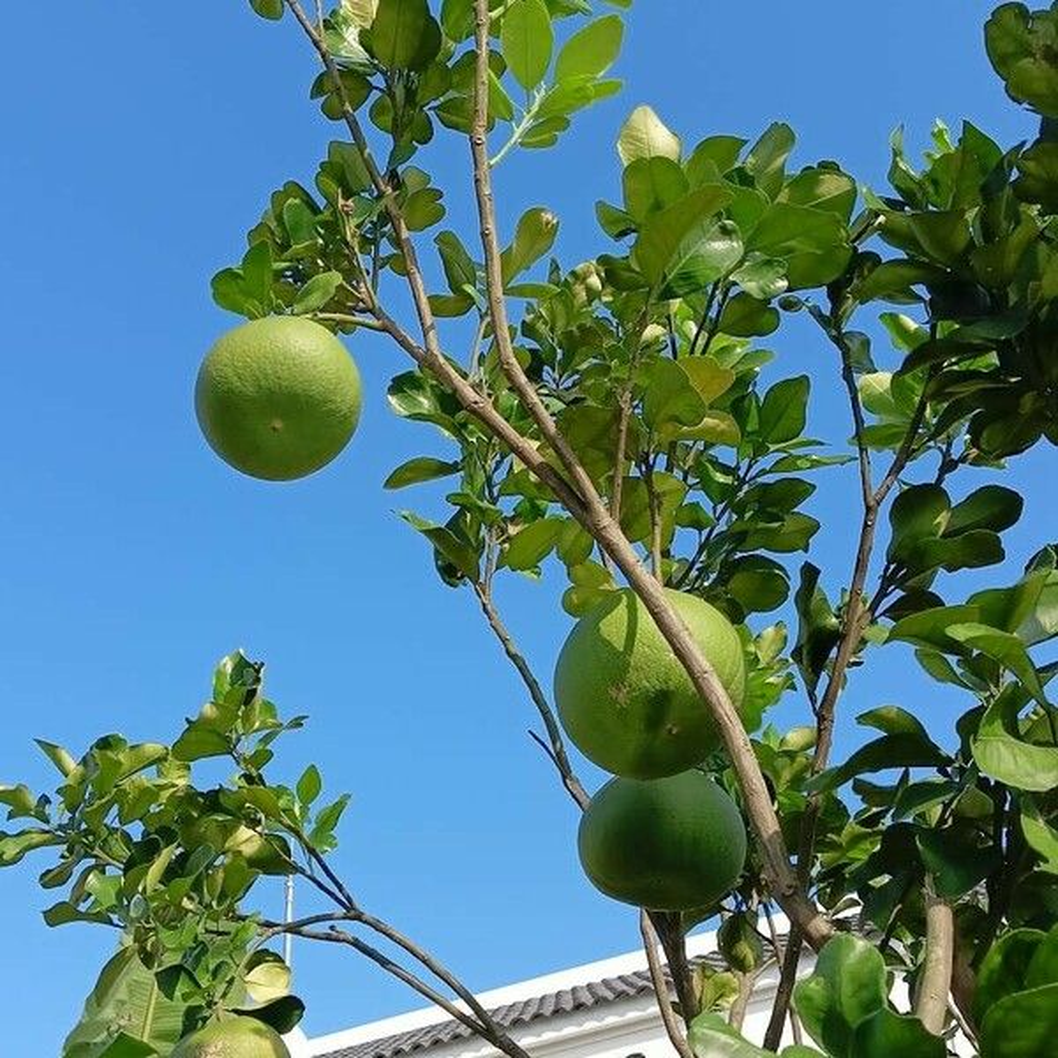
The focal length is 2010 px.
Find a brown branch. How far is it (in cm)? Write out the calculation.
Location: (845, 648)
Opposite edges: (776, 1044), (840, 330)
Span in pixels = √((840 − 776)² + (1044 − 330)²) = 717 px
Actual span ≈ 56.3 cm
Depth = focal length × actual span / span in pixels = 2010 × 56.3 / 717 = 157.8 cm
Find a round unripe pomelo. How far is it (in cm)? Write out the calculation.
Location: (642, 686)
Opposite edges: (589, 759), (706, 603)
Span in pixels = √((706 − 589)² + (759 − 603)²) = 195 px
Actual span ≈ 14.4 cm
Depth = focal length × actual span / span in pixels = 2010 × 14.4 / 195 = 148.4 cm
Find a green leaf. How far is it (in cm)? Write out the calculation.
Location: (884, 759)
Opposite edges: (810, 783), (938, 746)
Span in pixels = √((938 − 810)² + (783 − 746)²) = 133 px
Actual span ≈ 9.7 cm
Depth = focal length × actual span / span in pixels = 2010 × 9.7 / 133 = 146.6 cm
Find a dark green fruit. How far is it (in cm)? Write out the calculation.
Location: (663, 841)
Opposite edges: (579, 838), (745, 847)
Span in pixels = √((745 − 579)² + (847 − 838)²) = 166 px
Actual span ≈ 14.0 cm
Depth = focal length × actual span / span in pixels = 2010 × 14.0 / 166 = 169.5 cm
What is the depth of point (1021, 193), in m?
1.702
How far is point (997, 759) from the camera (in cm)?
129.4
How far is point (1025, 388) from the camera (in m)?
1.707
